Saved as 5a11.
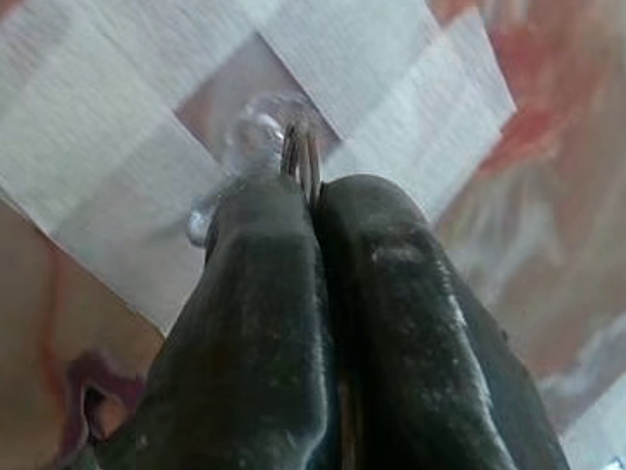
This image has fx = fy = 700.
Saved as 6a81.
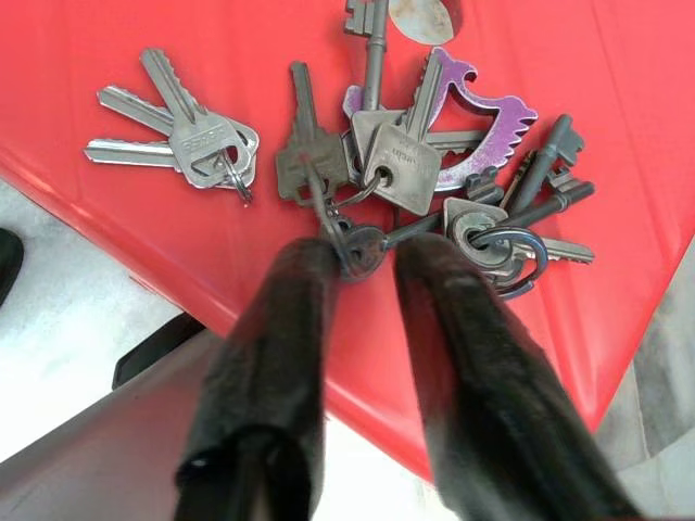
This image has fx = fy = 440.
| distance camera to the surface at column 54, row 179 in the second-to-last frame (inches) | 5 |
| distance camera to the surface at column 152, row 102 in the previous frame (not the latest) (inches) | 5 |
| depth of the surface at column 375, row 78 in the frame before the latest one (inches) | 6 |
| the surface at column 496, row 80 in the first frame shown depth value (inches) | 7 |
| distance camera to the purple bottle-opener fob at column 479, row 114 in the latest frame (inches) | 6 |
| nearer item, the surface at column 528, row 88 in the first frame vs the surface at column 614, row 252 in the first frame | surface at column 528, row 88 in the first frame |
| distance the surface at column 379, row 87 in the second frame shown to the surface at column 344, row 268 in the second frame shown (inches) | 2 |
